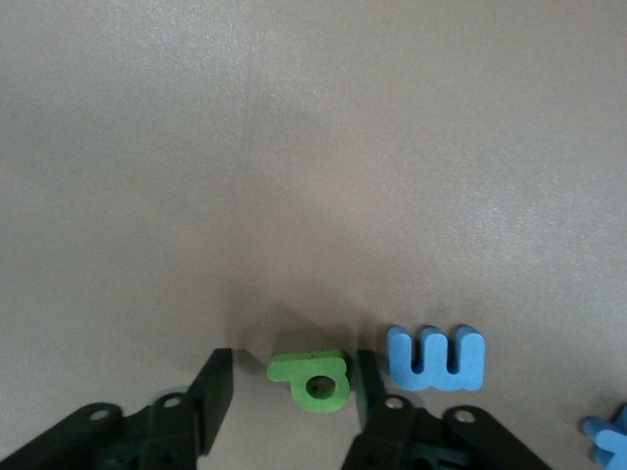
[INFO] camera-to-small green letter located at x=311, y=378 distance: 15.7 cm
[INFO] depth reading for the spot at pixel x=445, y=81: 13.6 cm
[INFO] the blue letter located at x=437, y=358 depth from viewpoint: 14.6 cm
